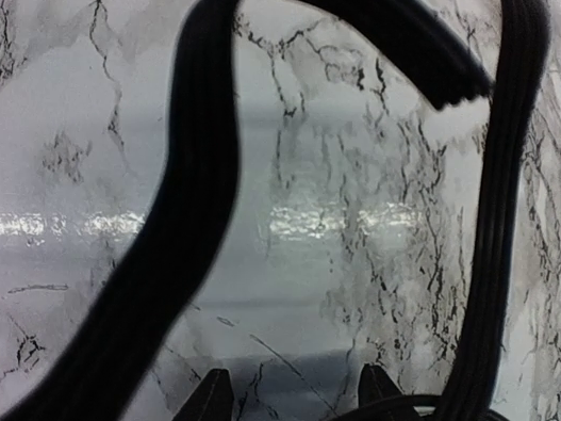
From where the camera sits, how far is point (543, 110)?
110mm

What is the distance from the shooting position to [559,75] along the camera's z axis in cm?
11.2

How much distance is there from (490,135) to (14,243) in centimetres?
15.4

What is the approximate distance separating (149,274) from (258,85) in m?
0.060

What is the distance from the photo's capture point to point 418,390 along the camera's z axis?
104 mm

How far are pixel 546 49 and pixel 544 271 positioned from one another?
8.8 centimetres

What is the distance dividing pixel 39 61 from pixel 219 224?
0.253ft

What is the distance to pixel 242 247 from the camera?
9.8 centimetres

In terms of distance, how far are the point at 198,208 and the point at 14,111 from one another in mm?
67

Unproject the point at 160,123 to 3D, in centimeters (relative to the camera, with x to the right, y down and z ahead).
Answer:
(-3.3, -2.4, 9.6)

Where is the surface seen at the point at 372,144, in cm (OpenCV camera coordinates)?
(2.6, -1.9, 10.2)

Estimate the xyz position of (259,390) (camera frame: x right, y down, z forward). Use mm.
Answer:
(-6, 52, 98)

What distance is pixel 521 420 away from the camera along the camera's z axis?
110 mm

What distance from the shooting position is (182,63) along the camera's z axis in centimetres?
9.6

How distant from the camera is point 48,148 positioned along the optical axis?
9.2 centimetres

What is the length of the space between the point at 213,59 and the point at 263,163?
1.32 inches

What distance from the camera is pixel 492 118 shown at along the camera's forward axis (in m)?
0.107

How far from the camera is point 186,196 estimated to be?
0.096m
